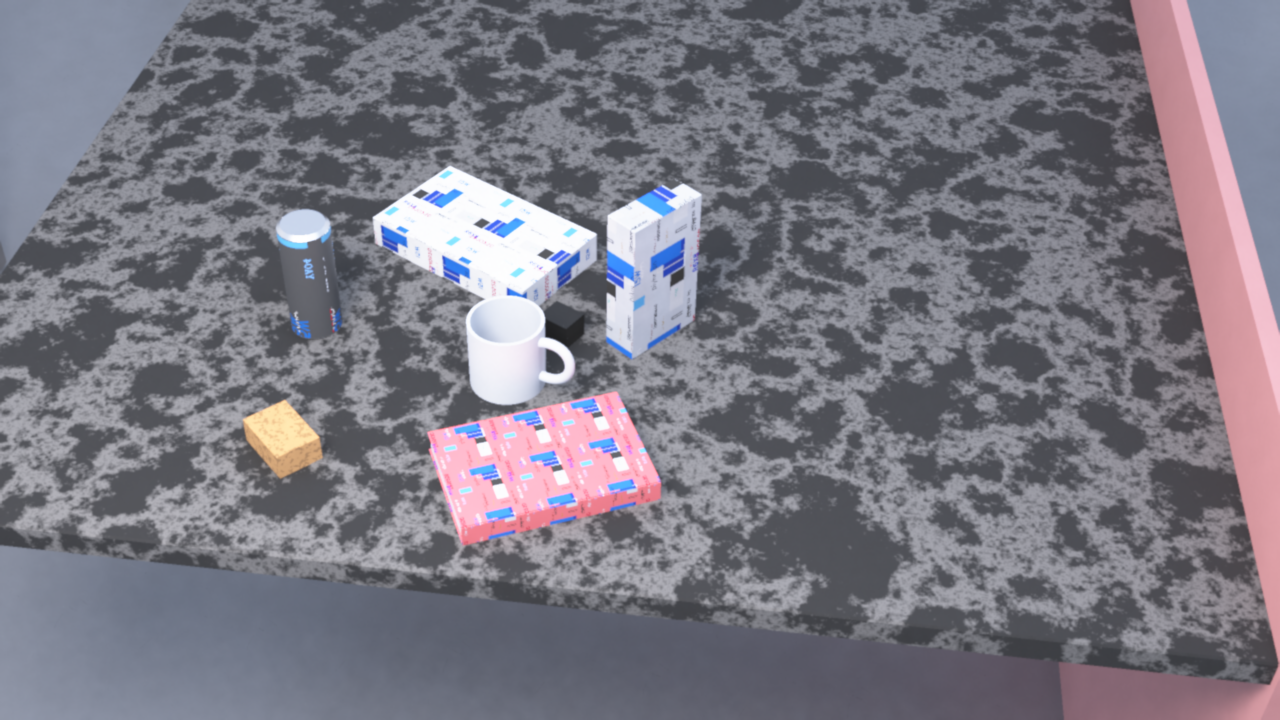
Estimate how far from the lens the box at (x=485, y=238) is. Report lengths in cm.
174 centimetres

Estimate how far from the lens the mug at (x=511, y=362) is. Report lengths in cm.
156 centimetres

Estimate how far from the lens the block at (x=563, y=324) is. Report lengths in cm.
165 centimetres

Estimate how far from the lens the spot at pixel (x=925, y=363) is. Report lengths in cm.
166 centimetres

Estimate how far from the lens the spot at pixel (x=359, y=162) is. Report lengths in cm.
191 centimetres

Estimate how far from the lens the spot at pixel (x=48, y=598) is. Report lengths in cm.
236 centimetres

